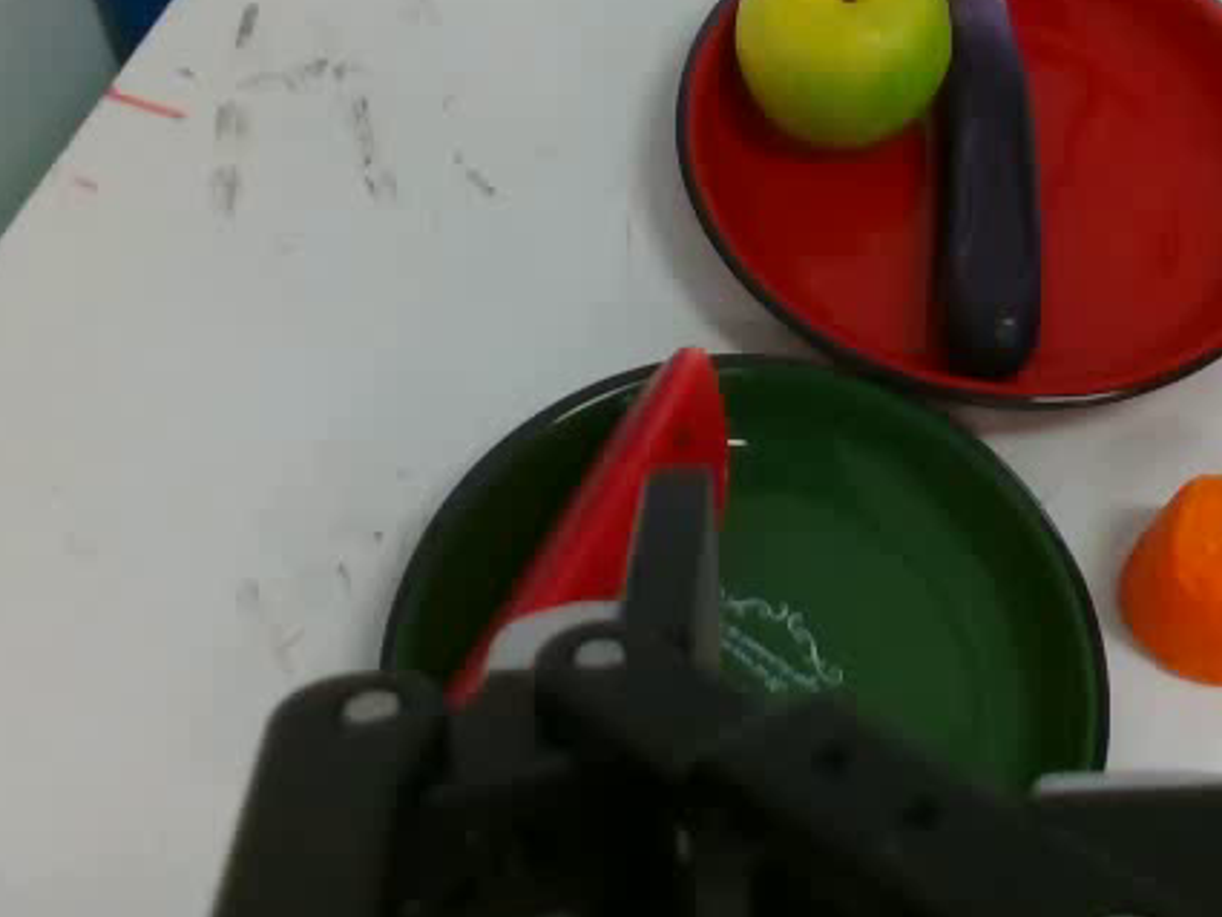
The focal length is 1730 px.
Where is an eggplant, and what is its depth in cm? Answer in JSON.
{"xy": [987, 122], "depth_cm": 64.1}
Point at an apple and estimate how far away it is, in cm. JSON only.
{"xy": [846, 15], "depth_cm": 63.6}
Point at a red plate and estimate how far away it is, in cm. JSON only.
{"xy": [1171, 150], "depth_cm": 69.1}
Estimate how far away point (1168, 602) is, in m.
0.545
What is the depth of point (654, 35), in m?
0.705
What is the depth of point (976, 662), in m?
0.557
